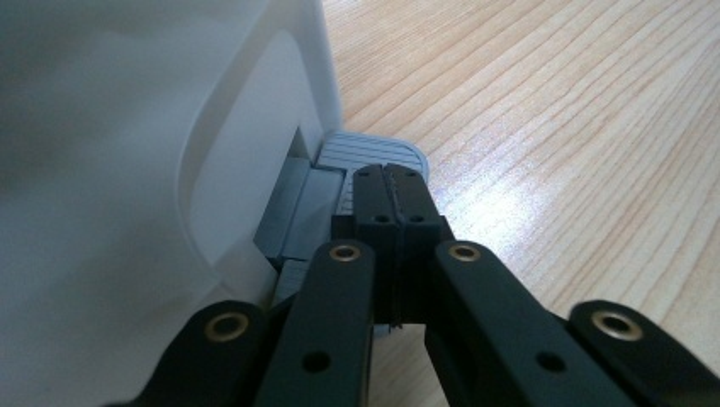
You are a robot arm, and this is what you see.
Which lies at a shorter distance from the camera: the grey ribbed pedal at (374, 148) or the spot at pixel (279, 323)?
The spot at pixel (279, 323).

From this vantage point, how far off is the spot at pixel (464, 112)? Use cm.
15.0 centimetres.

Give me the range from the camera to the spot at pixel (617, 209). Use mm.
118 millimetres.

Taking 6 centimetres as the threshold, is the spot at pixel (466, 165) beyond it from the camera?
Yep.

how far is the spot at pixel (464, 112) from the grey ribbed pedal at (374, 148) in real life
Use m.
0.047 metres.

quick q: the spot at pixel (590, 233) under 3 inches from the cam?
Nope.

